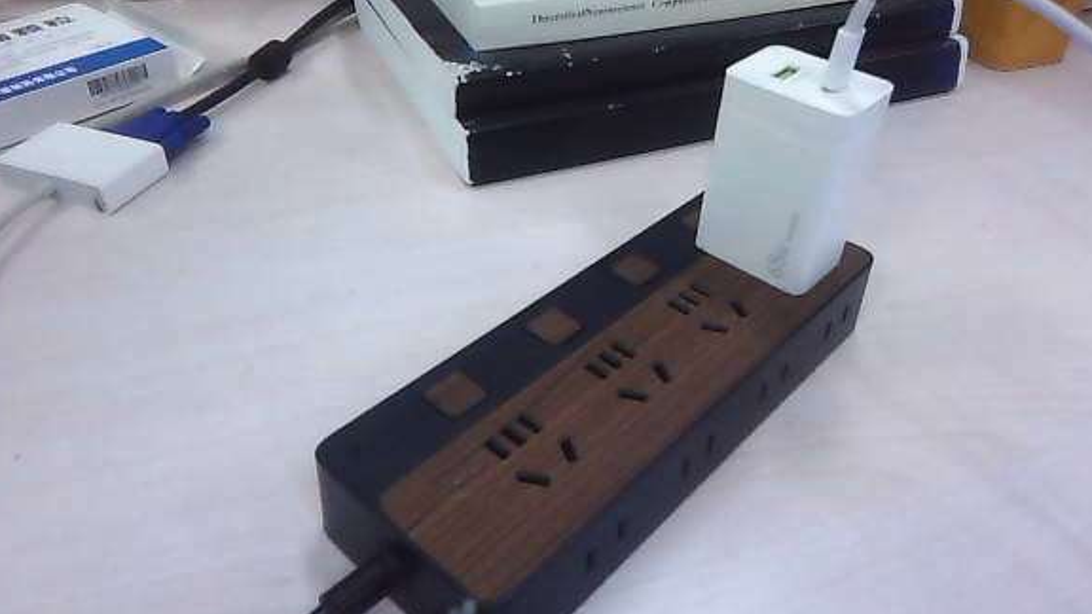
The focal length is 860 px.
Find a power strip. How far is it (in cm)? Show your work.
Location: (586, 442)
Opposite edges: (430, 372), (621, 561)
Span in pixels = sqrt((621 - 430)^2 + (561 - 372)^2) = 269 px
Actual span: about 7.5 cm
Depth = focal length * actual span / span in pixels = 860 * 7.5 / 269 = 24.0 cm
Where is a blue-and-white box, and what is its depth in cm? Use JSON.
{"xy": [33, 69], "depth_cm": 42.1}
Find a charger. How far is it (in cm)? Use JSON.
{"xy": [785, 169], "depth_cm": 26.6}
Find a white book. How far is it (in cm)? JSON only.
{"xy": [679, 0], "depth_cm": 42.1}
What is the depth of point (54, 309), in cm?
31.6
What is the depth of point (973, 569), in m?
0.241
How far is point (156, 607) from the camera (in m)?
0.225
